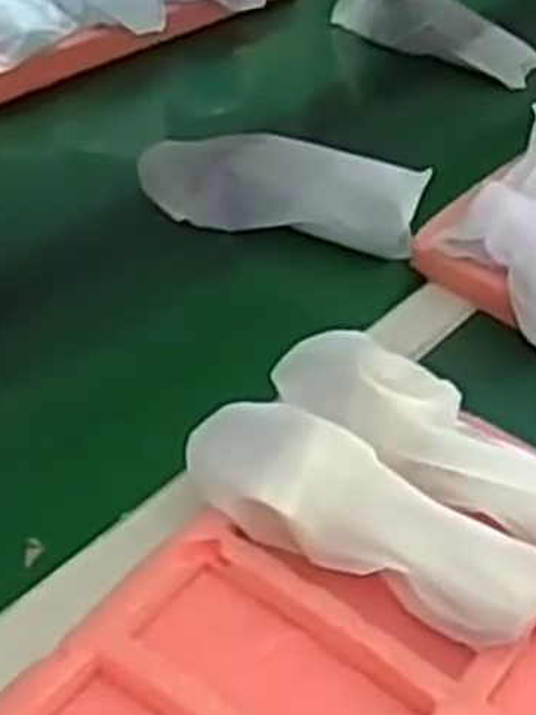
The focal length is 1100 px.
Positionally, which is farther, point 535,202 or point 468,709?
point 535,202

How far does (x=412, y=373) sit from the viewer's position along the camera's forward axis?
62.8 cm

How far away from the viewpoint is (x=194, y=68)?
44.12 inches

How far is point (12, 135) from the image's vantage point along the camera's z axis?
0.987 m

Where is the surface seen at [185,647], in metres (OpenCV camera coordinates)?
(-0.040, 0.142, 0.535)

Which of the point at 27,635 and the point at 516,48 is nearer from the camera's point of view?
the point at 27,635

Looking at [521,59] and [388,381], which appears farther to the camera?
[521,59]

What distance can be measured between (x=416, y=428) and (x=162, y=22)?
0.575 meters

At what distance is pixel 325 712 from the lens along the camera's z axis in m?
0.510

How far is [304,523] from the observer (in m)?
0.544

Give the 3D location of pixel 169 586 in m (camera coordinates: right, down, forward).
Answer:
(-0.049, 0.115, 0.551)

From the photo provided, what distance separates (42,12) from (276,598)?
0.614m

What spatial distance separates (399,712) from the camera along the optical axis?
0.515 meters

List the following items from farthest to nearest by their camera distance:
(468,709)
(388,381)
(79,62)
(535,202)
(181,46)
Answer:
(181,46) → (79,62) → (535,202) → (388,381) → (468,709)

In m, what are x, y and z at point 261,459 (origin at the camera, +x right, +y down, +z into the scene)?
(-0.003, 0.053, 0.573)

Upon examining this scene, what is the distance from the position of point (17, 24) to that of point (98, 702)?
62.2 centimetres

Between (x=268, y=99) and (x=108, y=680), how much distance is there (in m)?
0.813

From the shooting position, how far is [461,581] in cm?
52.1

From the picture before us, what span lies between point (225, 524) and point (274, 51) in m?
0.746

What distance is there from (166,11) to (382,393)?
1.919ft

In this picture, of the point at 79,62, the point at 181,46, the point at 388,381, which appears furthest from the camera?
the point at 181,46

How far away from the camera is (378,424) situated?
23.62 inches

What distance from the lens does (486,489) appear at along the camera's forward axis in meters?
0.588
